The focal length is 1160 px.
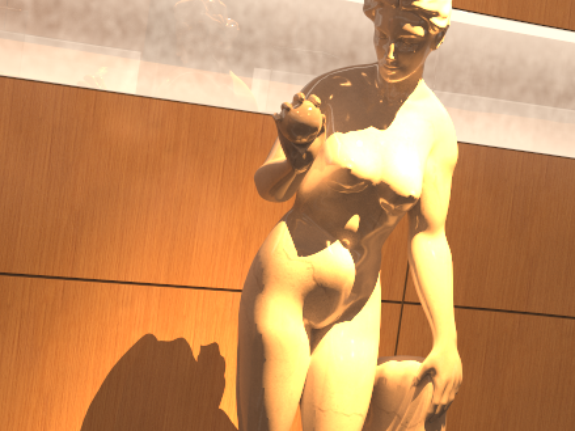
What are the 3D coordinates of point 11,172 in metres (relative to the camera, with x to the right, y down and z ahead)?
(-0.72, -0.11, 3.03)

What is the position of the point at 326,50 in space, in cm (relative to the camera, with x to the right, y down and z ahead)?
(12, -48, 339)

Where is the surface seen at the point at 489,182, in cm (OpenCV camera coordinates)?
(64, -10, 368)

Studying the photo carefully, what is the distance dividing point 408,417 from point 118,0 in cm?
133

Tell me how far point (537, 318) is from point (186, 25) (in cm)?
151

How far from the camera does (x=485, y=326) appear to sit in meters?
3.74

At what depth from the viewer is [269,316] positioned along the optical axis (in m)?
2.76

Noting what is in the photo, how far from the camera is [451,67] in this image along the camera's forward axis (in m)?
3.58

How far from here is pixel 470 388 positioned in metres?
3.74

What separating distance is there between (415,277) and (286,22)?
35.5 inches

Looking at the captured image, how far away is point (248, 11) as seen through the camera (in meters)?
3.26

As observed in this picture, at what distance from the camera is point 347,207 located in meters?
2.76

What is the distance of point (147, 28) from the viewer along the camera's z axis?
3.14m

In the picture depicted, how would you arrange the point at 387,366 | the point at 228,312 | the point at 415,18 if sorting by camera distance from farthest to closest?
the point at 228,312 > the point at 387,366 > the point at 415,18

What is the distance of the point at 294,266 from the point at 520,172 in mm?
1230

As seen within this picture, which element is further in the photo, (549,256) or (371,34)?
(549,256)

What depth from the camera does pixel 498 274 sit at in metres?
3.73

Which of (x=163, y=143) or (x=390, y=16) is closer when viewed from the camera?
(x=390, y=16)

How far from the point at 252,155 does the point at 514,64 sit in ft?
3.07

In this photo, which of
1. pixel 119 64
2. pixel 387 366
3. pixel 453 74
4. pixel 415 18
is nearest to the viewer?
pixel 415 18

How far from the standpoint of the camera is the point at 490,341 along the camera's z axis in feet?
12.3

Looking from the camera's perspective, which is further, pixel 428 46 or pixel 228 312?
pixel 228 312

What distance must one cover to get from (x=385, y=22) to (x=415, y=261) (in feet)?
1.95
